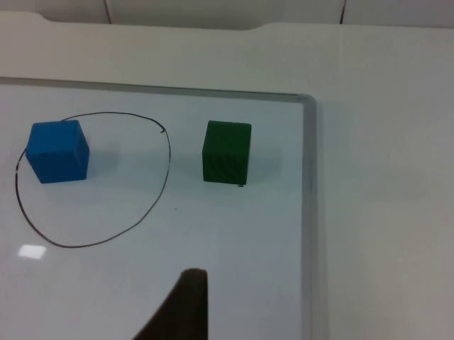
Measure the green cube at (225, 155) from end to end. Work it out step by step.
True size: about 6.8 cm
Endpoints: (222, 182), (229, 122)
Size in the image = sqrt((229 - 222)^2 + (182 - 122)^2) = 60 px
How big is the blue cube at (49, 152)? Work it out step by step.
True size: about 7.2 cm
Endpoints: (26, 155), (88, 148)
Size in the image = sqrt((88 - 26)^2 + (155 - 148)^2) = 62 px
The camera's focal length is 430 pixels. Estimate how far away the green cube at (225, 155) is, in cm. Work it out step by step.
Depth = focal length * true size / size in the image = 430 * 6.8 / 60 = 48.7 cm
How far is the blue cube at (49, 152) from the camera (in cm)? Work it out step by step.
Depth = focal length * true size / size in the image = 430 * 7.2 / 62 = 49.9 cm
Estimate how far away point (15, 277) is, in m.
0.42
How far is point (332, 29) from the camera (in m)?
0.70
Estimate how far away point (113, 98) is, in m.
0.59
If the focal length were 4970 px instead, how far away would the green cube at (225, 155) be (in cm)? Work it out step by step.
Depth = focal length * true size / size in the image = 4970 * 6.8 / 60 = 563.3 cm
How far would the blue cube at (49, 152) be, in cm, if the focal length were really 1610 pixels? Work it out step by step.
Depth = focal length * true size / size in the image = 1610 * 7.2 / 62 = 187.0 cm
